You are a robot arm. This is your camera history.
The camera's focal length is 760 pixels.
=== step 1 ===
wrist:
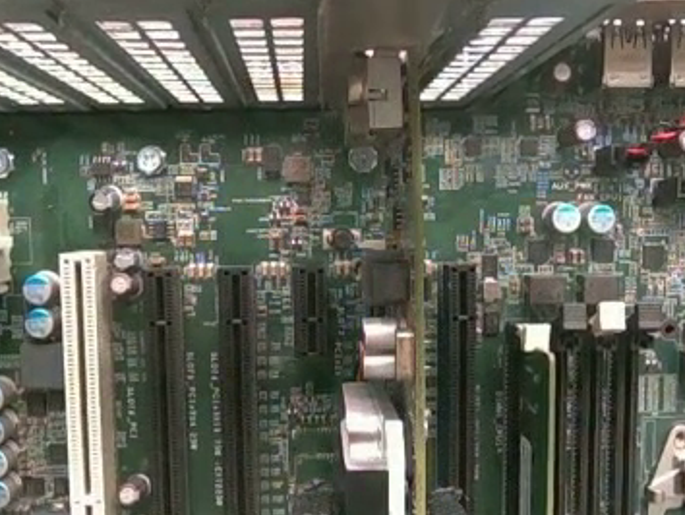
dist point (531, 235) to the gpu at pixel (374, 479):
11 cm
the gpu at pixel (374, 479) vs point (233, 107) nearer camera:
The gpu at pixel (374, 479)
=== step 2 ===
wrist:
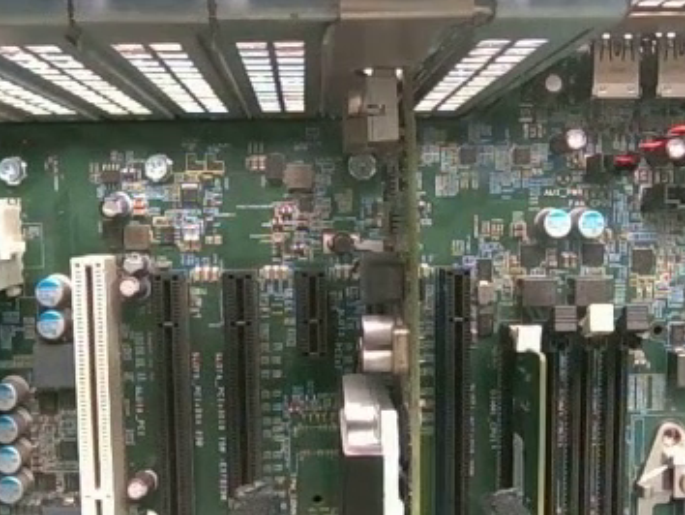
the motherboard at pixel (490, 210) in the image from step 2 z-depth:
22 cm
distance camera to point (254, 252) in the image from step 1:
21 cm
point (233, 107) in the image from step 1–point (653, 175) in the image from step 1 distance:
12 cm
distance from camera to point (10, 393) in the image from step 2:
21 cm
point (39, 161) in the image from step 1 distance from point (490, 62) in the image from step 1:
13 cm
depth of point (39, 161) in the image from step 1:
21 cm
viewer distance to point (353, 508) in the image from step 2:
16 cm
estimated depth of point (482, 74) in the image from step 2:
16 cm
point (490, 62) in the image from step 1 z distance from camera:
16 cm
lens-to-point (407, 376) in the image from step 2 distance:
17 cm
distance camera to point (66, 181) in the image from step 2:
22 cm
